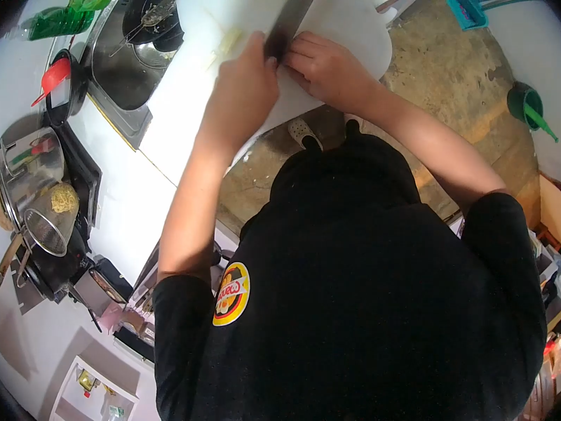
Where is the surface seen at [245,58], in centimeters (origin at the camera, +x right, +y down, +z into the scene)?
(-3.5, -14.5, 16.8)

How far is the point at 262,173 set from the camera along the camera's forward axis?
4.298ft

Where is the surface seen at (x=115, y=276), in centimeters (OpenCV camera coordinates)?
(-62.8, 24.7, 61.7)

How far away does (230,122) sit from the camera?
18.6 cm

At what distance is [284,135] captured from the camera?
3.835ft

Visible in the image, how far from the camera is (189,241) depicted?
0.235m

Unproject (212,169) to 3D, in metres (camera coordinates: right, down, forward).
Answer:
(-0.067, -0.041, 0.203)

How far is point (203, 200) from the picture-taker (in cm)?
22.0

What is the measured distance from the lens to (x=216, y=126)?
0.616 ft

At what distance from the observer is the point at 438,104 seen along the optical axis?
33.92 inches

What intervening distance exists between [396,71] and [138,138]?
3.834ft

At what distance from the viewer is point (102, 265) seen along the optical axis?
58.8 centimetres

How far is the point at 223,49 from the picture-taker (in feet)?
0.753
